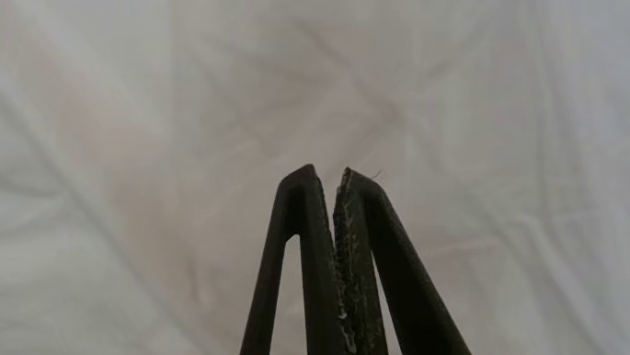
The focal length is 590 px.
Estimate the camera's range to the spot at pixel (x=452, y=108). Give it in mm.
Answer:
243 mm
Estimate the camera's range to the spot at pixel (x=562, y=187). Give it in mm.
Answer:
247 mm
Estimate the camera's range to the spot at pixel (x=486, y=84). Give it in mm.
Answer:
237 mm
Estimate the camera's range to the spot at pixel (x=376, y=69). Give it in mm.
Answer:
242 mm
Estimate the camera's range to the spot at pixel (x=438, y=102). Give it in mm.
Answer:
243 mm
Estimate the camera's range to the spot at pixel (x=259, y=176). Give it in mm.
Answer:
256 mm
